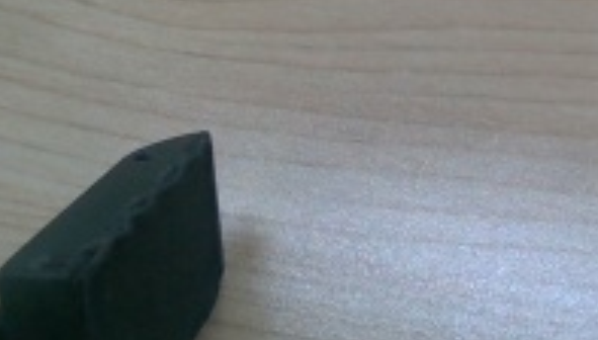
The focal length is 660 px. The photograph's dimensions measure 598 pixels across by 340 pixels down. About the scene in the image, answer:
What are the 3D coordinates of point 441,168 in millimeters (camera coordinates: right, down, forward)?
(24, 0, 110)

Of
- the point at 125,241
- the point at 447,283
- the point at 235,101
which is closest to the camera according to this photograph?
the point at 125,241

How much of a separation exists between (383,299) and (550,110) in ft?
0.145

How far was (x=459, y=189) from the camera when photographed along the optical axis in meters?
0.108

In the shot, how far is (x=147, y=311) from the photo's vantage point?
7.7cm

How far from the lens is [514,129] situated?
0.111 meters

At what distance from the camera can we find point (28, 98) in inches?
5.09

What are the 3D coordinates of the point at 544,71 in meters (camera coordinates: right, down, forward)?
(0.045, -0.018, 0.115)

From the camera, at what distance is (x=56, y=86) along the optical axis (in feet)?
0.426

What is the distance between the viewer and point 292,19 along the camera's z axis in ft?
0.421

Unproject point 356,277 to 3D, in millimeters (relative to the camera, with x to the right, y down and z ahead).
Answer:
(9, 17, 105)

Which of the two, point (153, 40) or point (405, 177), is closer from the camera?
point (405, 177)

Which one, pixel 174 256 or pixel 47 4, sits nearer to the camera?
pixel 174 256

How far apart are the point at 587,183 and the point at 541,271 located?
0.058 ft

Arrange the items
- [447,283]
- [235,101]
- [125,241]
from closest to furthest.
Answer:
[125,241] → [447,283] → [235,101]

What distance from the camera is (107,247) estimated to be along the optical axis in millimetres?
70

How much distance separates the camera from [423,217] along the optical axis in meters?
0.107

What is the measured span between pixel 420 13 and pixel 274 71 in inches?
1.18

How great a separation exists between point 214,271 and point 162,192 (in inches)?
0.94

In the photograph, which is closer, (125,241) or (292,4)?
(125,241)

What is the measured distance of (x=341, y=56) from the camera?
0.123 meters

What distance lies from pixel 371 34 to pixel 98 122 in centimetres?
5.1

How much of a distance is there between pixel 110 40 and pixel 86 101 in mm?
14
